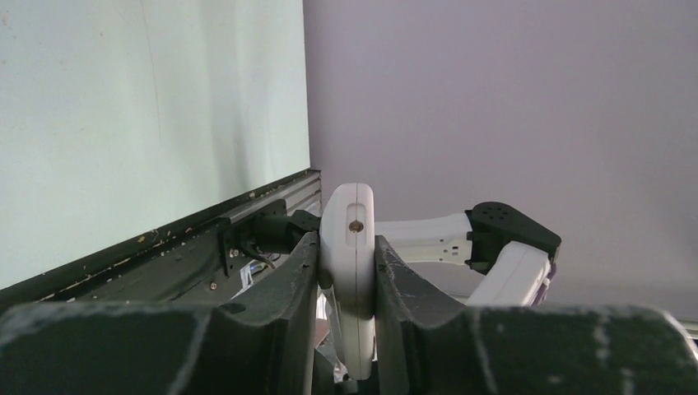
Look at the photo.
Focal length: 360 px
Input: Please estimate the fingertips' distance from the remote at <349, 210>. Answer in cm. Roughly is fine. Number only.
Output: 2
